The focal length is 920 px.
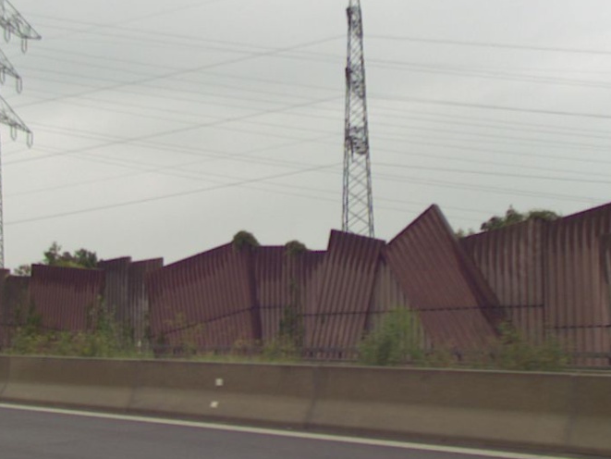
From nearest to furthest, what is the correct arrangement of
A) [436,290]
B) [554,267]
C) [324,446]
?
[324,446] < [554,267] < [436,290]

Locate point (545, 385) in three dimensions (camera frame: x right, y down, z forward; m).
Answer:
(2.62, 1.67, 10.19)

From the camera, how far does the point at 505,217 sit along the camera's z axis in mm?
40074

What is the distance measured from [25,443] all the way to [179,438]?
5.95 feet

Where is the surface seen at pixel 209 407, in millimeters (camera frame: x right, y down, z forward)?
(-1389, 2494, 13112)

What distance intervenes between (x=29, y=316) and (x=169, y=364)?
3971 cm

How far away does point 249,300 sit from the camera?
40831 mm

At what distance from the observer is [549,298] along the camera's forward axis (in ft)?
107

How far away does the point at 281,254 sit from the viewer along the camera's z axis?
4016 centimetres

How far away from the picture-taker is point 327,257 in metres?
38.3

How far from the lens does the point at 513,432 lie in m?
10.2

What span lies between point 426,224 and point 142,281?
16.3m

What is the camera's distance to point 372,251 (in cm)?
3721

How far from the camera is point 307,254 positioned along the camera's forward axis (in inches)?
1546

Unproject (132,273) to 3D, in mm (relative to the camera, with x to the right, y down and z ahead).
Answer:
(-8737, 2144, 45997)

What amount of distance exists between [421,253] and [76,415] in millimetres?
23498

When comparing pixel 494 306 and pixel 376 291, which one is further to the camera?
pixel 376 291

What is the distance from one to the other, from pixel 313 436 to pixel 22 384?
714cm

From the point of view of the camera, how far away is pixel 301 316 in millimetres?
39270

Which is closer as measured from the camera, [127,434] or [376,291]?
[127,434]

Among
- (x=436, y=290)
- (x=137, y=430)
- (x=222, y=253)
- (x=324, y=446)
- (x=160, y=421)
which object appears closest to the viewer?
(x=324, y=446)

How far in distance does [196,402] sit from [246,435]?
1.91m

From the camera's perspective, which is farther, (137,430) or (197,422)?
(197,422)
